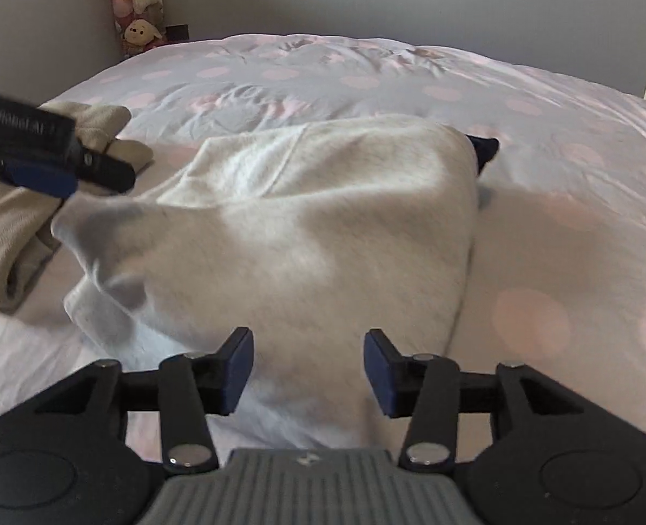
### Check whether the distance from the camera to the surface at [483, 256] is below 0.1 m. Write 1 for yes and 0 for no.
0

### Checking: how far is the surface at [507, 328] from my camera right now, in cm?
It's 28.3 cm away.

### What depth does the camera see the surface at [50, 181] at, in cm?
Its depth is about 21.9 cm.

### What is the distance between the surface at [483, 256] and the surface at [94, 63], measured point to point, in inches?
It's about 81.4 in.

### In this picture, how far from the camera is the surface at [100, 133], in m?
Roughly 0.423 m from the viewpoint.

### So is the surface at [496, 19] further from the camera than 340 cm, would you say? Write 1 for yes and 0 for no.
0

